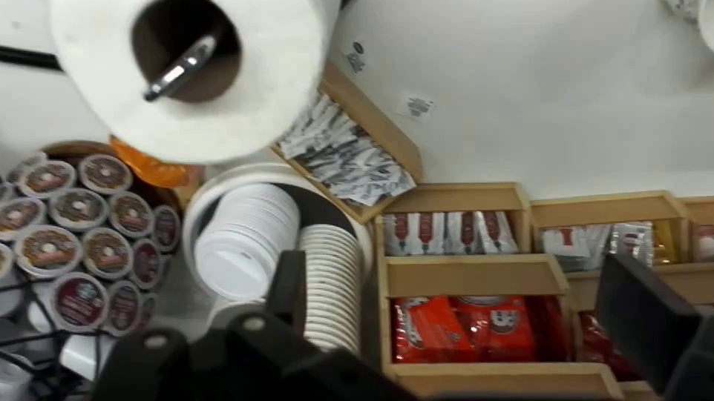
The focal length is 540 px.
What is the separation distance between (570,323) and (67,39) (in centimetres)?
43.6

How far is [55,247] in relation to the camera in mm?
460

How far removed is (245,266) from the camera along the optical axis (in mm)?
526

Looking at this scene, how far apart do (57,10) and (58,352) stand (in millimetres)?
345

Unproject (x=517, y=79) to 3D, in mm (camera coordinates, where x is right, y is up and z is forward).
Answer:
(162, 122, 559)

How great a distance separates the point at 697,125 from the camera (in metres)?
0.59

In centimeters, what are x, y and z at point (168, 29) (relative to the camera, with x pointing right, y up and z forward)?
(-7.7, 7.0, 22.3)

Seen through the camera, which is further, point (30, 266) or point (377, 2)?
point (377, 2)

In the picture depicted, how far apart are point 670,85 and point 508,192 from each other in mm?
190

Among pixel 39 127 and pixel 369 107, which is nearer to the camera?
pixel 369 107

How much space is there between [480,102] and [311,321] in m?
0.28

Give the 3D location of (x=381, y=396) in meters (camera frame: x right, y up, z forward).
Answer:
(0.004, -0.031, 0.085)

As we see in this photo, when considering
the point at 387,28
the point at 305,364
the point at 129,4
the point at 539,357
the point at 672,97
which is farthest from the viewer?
the point at 672,97

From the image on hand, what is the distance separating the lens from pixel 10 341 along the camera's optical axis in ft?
1.39

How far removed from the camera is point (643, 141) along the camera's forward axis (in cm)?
59.8

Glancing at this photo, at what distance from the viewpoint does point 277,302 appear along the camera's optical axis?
126 millimetres

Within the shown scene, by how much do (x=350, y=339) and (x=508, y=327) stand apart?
5.80 inches

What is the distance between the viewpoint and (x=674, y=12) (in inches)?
18.89

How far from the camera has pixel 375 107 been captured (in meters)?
0.57

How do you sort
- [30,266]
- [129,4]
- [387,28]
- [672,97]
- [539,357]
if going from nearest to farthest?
[129,4] → [30,266] → [539,357] → [387,28] → [672,97]

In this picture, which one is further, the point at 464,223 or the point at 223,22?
the point at 464,223

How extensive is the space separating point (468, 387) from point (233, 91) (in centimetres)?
29.8

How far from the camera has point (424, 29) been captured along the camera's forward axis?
1.740 feet
